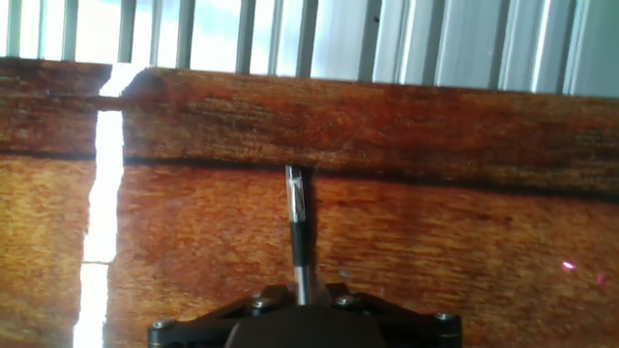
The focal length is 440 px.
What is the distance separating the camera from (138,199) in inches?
11.70

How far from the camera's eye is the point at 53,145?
30.0cm

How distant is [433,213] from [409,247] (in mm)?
27

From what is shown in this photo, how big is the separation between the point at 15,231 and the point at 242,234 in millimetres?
162

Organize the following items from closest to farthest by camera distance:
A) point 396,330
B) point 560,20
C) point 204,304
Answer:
point 396,330 < point 560,20 < point 204,304

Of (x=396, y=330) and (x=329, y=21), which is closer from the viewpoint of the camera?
(x=396, y=330)

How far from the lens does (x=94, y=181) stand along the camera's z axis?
0.981ft

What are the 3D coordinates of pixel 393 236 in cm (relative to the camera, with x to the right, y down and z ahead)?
(5.2, 4.3, 28.3)

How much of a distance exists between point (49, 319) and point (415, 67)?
12.02 inches

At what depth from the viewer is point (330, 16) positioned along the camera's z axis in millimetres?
277

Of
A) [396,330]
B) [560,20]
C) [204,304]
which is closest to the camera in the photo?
[396,330]

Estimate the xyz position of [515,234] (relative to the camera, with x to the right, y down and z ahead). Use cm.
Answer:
(12.8, 4.0, 27.5)

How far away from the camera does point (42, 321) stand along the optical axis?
0.311 m

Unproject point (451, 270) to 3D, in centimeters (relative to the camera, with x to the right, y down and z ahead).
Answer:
(8.9, 6.4, 28.1)

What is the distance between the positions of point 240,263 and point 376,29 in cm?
17.6

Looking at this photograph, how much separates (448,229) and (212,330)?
0.659 feet

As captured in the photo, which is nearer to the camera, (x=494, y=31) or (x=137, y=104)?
(x=494, y=31)

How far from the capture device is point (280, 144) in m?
0.285

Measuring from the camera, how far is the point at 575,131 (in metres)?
0.267

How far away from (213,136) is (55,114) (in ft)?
0.360

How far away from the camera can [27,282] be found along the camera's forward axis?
0.310 meters

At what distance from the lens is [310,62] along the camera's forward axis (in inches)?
11.02

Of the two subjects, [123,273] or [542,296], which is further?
[123,273]
